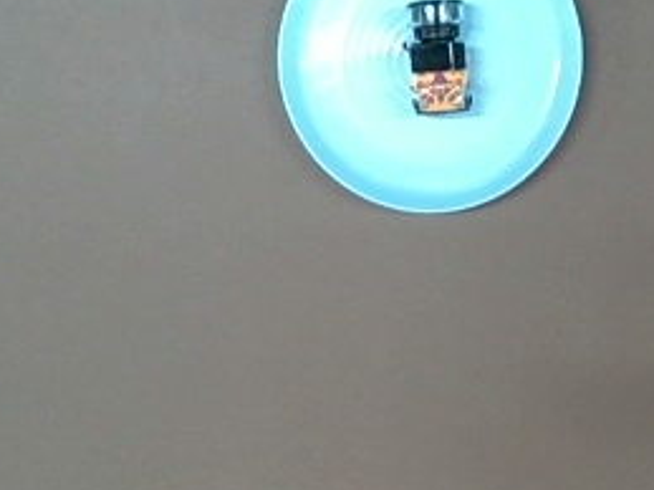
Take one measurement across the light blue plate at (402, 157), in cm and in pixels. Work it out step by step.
Physical size ≈ 18.5 cm
Edges: (279, 55), (582, 55)
Size in pixels = 582 - 279 = 303 px
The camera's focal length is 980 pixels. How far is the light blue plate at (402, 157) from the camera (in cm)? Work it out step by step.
Depth = focal length × physical size / size in pixels = 980 × 18.5 / 303 = 59.8 cm
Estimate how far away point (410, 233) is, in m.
0.630
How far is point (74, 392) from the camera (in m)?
0.662
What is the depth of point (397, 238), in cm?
63.1
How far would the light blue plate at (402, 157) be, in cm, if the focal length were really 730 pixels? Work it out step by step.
Depth = focal length × physical size / size in pixels = 730 × 18.5 / 303 = 44.6 cm
